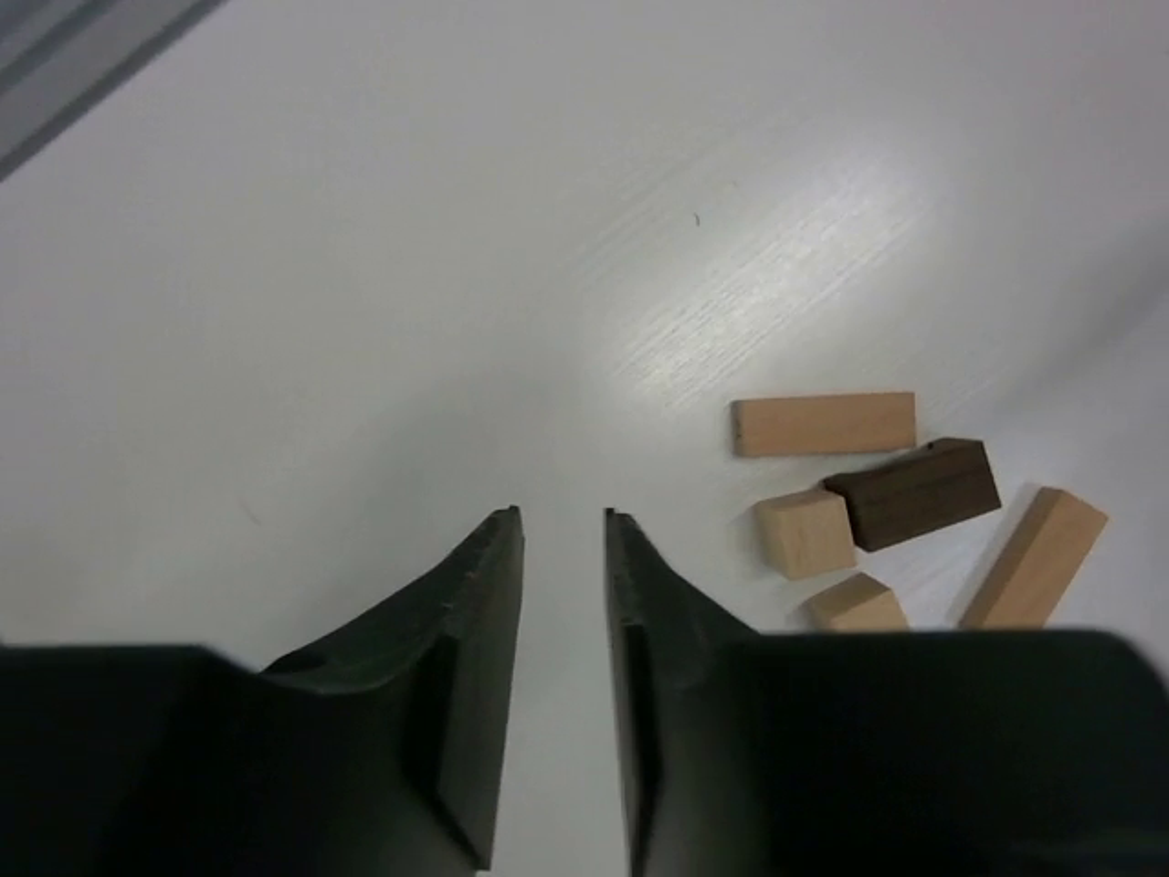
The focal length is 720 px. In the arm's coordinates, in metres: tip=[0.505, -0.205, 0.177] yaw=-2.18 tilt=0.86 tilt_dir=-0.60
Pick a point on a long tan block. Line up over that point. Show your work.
Long tan block: at (859, 421)
Where the gripper would land: (580, 479)
Gap right in the image ≈ 0.119 m
Gap up in the image ≈ 0.023 m
Image right, in the arm's axes = (cos(yaw), sin(yaw)) = (cos(-2.18), sin(-2.18)) = (-0.572, -0.820)
Image up, in the arm's axes = (-sin(yaw), cos(yaw)) = (0.820, -0.572)
Move = gap right × image right + gap up × image up = 0.119 × (-0.572, -0.820) + 0.023 × (0.820, -0.572) = (-0.049, -0.111) m
Target = tip + move = (0.505, -0.205) + (-0.049, -0.111) = (0.456, -0.316) m
Length of the move = √((-0.049)² + (-0.111)²) = 0.121 m
Lined up already (within 0.02 m)? 0.121 ≥ 0.02, so no
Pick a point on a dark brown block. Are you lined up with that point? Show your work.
Dark brown block: at (939, 485)
Where the gripper would land: (580, 479)
Gap right in the image ≈ 0.148 m
Gap up in the image ≈ -0.003 m
Image right, in the arm's axes = (cos(yaw), sin(yaw)) = (cos(-2.18), sin(-2.18)) = (-0.572, -0.820)
Image up, in the arm's axes = (-sin(yaw), cos(yaw)) = (0.820, -0.572)
Move = gap right × image right + gap up × image up = 0.148 × (-0.572, -0.820) + (-0.003) × (0.820, -0.572) = (-0.087, -0.120) m
Target = tip + move = (0.505, -0.205) + (-0.087, -0.120) = (0.418, -0.325) m
Length of the move = √((-0.087)² + (-0.120)²) = 0.148 m
Lined up (within 0.02 m)? 0.148 ≥ 0.02, so no
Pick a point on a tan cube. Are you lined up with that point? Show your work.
Tan cube: at (806, 528)
Where the gripper would land: (580, 479)
Gap right in the image ≈ 0.093 m
Gap up in the image ≈ -0.019 m
Image right, in the arm's axes = (cos(yaw), sin(yaw)) = (cos(-2.18), sin(-2.18)) = (-0.572, -0.820)
Image up, in the arm's axes = (-sin(yaw), cos(yaw)) = (0.820, -0.572)
Move = gap right × image right + gap up × image up = 0.093 × (-0.572, -0.820) + (-0.019) × (0.820, -0.572) = (-0.069, -0.065) m
Target = tip + move = (0.505, -0.205) + (-0.069, -0.065) = (0.436, -0.270) m
Length of the move = √((-0.069)² + (-0.065)²) = 0.095 m
Lined up (within 0.02 m)? 0.095 ≥ 0.02, so no
